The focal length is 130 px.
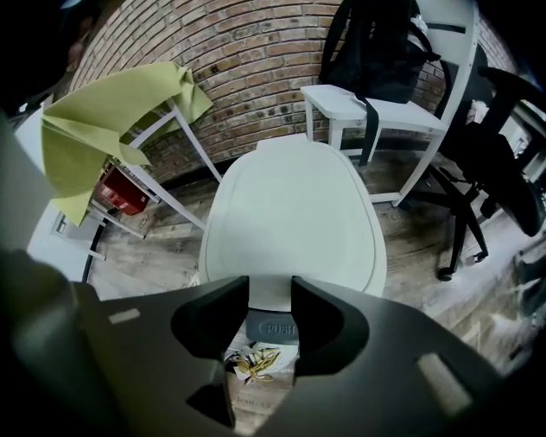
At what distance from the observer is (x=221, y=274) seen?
0.395ft

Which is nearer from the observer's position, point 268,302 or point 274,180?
point 268,302

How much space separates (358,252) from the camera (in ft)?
0.362

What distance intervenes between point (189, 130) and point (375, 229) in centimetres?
75.5

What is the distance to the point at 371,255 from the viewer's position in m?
0.107

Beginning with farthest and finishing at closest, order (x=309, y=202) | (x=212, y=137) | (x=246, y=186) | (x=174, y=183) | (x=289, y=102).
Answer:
(x=174, y=183), (x=212, y=137), (x=289, y=102), (x=246, y=186), (x=309, y=202)

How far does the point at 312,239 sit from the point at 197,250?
2.199 feet

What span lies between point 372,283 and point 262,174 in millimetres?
171

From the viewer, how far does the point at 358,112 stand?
0.190 metres

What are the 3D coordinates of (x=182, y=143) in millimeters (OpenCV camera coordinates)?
(-572, -470, 656)

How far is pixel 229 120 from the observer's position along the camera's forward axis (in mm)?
577

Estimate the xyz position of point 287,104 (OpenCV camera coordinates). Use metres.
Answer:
(0.072, -0.564, 0.521)

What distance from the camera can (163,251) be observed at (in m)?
0.661

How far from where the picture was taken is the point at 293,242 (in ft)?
0.402

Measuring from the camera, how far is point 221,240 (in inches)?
5.23

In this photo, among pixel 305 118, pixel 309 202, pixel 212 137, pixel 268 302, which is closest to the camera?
pixel 268 302

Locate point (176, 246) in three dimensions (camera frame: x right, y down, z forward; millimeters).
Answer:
(-563, 168, 656)

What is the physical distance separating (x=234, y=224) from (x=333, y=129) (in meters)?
0.286

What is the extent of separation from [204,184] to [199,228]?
378mm

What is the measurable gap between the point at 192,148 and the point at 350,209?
3.070 ft

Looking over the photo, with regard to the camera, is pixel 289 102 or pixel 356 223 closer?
pixel 356 223

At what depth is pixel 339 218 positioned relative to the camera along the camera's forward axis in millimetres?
124

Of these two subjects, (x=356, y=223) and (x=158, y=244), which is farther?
(x=158, y=244)
